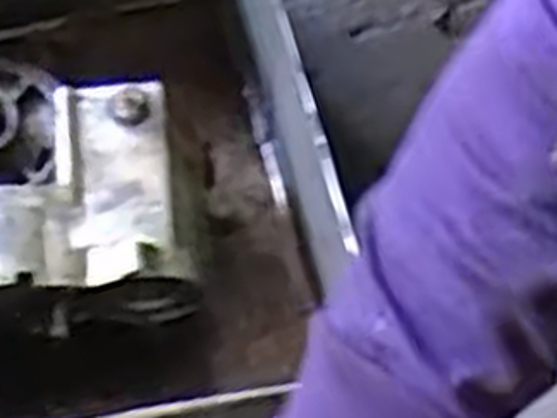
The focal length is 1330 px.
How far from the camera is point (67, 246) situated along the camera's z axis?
2.095 feet

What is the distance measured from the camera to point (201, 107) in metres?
0.750

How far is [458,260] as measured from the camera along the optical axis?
0.393 m

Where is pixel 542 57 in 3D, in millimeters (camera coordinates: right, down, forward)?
(70, -41, 374)

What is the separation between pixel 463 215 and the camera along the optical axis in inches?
15.31

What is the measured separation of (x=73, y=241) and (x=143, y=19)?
0.663 feet

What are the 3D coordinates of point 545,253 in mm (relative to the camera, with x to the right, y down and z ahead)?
(72, 12, 378)

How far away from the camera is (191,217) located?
659mm

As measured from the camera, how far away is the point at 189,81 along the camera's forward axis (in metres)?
0.759

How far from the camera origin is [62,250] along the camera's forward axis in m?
0.637

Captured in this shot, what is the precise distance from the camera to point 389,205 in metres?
0.412

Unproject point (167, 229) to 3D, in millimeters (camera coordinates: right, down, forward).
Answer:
(-54, 10, 643)

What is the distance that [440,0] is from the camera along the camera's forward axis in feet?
2.744
